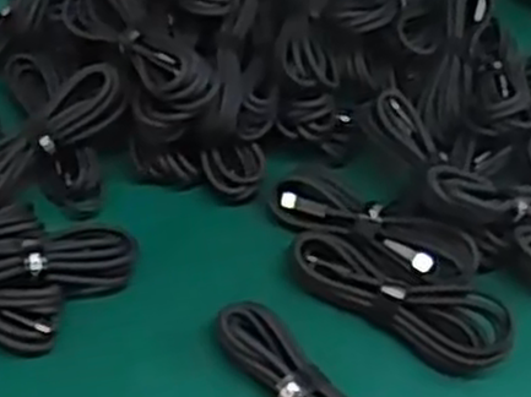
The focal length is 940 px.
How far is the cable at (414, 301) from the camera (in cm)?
46.8
